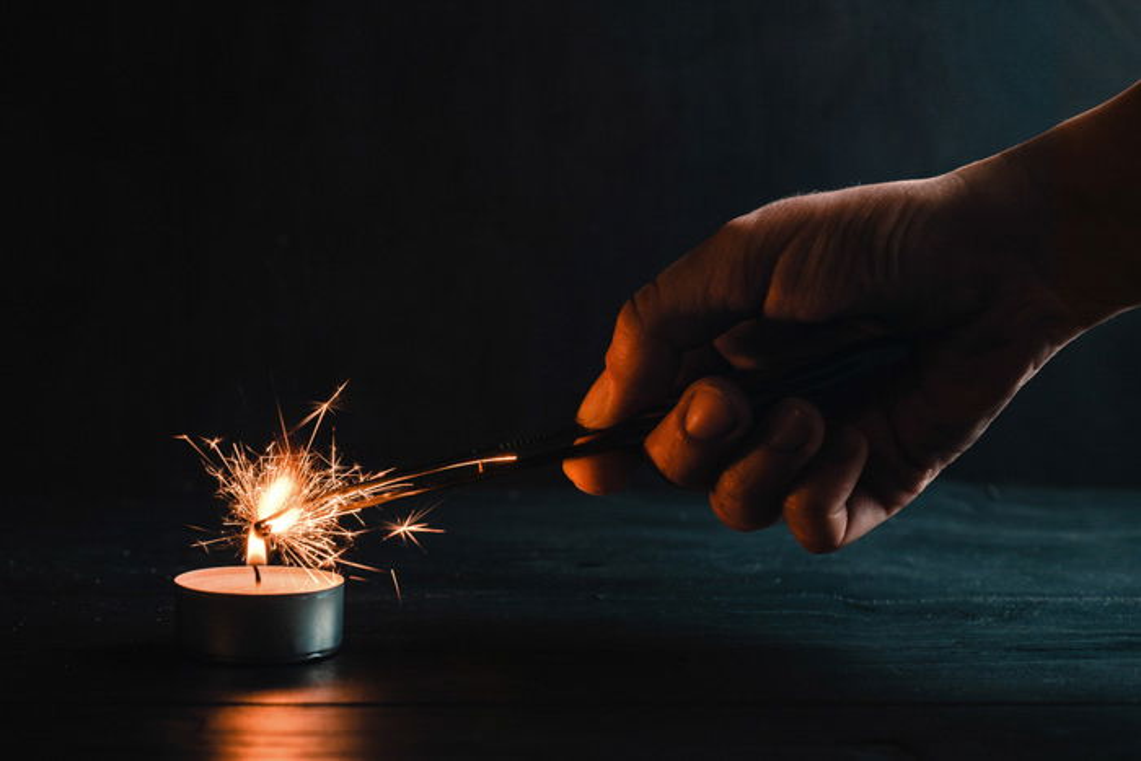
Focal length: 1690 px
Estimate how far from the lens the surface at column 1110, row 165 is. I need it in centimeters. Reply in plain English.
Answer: The surface at column 1110, row 165 appears at a camera distance of 42.8 cm.
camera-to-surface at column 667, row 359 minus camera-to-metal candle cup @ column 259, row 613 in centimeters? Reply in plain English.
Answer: The additional distance from the camera to the surface at column 667, row 359, beyond the metal candle cup @ column 259, row 613, is 7.4 cm.
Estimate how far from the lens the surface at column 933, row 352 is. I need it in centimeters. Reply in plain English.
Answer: The camera is separated from the surface at column 933, row 352 by 47.1 cm.
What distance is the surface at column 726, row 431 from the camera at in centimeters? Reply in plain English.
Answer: The surface at column 726, row 431 is at a depth of 43.9 cm.
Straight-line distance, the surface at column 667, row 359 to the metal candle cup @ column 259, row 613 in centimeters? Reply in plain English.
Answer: Between the surface at column 667, row 359 and the metal candle cup @ column 259, row 613, the distance is 13.6 cm.
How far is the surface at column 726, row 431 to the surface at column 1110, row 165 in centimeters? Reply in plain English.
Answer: In the real scene, the surface at column 726, row 431 and the surface at column 1110, row 165 are separated by 11.8 cm, point to point.
